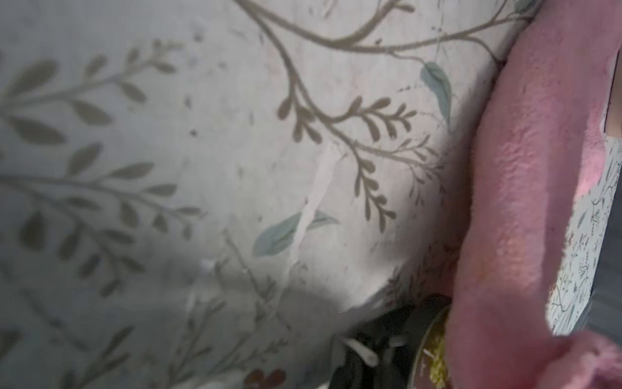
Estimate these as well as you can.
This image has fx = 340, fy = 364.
| range the spot at x=198, y=164 to the floral-printed counter located at x=192, y=96 | 1.1 cm |
| range the round dark watch located at x=422, y=333 to the dial located at x=432, y=374 | 1.5 cm |
| range the spot at x=450, y=251 to the spot at x=43, y=130 | 13.0 cm |
| range the spot at x=130, y=371 to the spot at x=537, y=55 | 15.0 cm |
| range the spot at x=256, y=245 to the spot at x=493, y=75 | 11.2 cm |
| the dial located at x=432, y=374 depth (from camera) | 10.8 cm |
